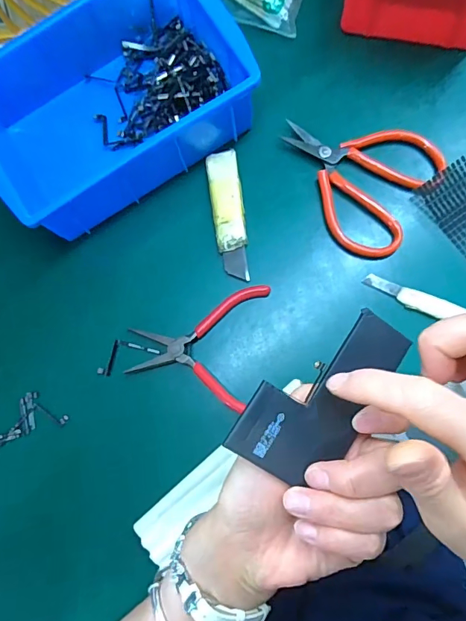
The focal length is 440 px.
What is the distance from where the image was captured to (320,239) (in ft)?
1.178

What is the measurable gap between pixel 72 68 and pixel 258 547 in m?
0.382

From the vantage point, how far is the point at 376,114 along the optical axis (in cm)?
36.8

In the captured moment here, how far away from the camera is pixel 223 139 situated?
0.367 metres

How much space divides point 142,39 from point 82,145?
0.105m

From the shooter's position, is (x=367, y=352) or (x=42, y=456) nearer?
(x=367, y=352)

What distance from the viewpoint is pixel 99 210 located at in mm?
353

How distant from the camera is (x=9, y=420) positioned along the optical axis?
13.90 inches

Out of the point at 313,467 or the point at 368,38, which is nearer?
the point at 313,467

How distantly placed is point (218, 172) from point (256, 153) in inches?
1.45

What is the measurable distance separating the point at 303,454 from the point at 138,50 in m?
0.354

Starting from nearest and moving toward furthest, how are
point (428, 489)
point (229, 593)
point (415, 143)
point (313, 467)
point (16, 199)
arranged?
1. point (428, 489)
2. point (313, 467)
3. point (229, 593)
4. point (16, 199)
5. point (415, 143)

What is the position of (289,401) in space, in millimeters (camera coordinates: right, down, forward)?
(28, 45, 216)

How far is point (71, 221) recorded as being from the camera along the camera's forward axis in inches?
13.55

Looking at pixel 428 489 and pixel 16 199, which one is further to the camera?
pixel 16 199

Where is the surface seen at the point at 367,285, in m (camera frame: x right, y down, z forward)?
(0.105, -0.018, 0.344)

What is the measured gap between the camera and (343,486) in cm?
19.9

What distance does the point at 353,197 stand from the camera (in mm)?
352

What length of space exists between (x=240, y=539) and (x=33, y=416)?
21.1cm

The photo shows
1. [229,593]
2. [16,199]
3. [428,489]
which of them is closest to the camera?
[428,489]

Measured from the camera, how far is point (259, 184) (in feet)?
1.204

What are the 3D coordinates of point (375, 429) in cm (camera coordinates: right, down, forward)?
(7.0, 5.8, 21.3)

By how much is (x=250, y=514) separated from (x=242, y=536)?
15 millimetres
